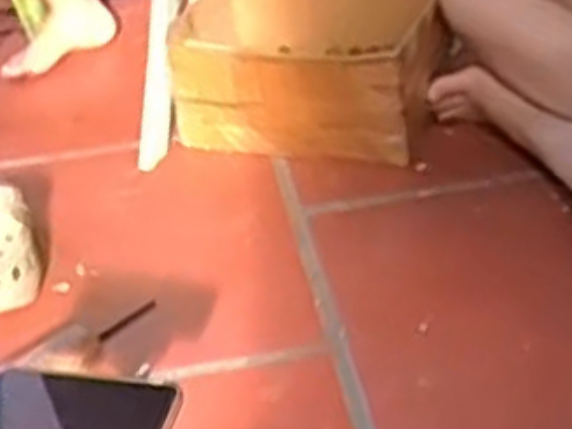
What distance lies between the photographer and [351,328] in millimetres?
1119

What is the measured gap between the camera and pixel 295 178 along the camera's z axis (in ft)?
4.67

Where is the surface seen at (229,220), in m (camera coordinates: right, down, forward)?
(-0.066, 0.009, 1.307)

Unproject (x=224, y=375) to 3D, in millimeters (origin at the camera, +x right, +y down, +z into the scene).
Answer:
(-61, 159, 1094)

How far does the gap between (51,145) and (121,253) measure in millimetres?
385

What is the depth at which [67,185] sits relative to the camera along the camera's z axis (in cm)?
140.1

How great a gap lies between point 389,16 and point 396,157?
257 mm

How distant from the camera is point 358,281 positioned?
3.838 ft

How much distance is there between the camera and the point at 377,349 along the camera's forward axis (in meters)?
1.09

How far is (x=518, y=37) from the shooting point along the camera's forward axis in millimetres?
1358

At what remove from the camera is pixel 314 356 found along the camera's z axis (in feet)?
3.63

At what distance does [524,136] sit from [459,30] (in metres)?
0.16

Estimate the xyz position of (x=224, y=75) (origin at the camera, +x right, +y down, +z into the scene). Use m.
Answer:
(-0.075, -0.164, 1.378)

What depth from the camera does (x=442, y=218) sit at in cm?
124.8

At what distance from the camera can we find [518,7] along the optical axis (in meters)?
1.35
